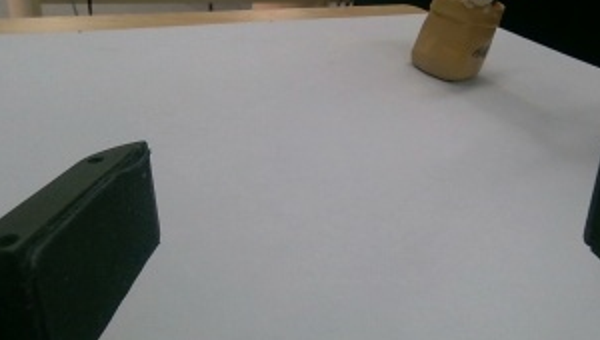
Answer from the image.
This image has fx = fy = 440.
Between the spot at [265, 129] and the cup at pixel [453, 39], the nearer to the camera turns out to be the spot at [265, 129].
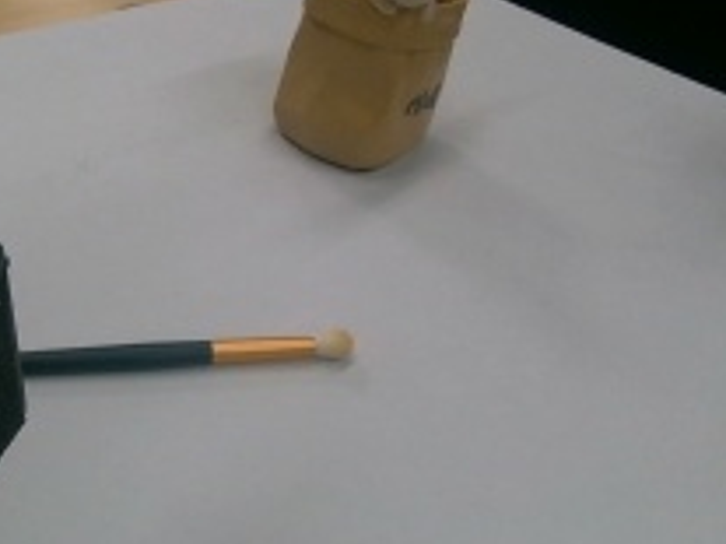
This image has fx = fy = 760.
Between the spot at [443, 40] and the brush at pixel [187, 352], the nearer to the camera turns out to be the brush at pixel [187, 352].
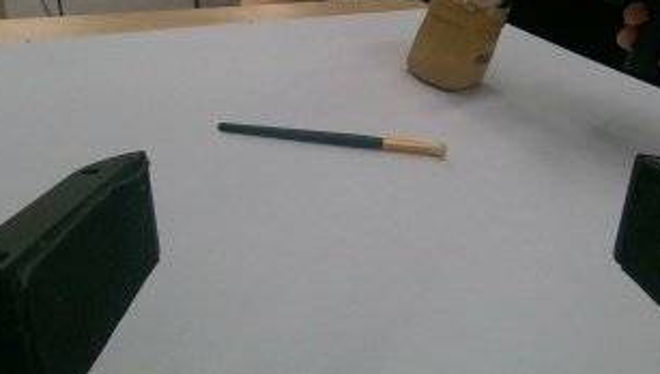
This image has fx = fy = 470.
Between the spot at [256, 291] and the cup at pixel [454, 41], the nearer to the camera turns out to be the spot at [256, 291].
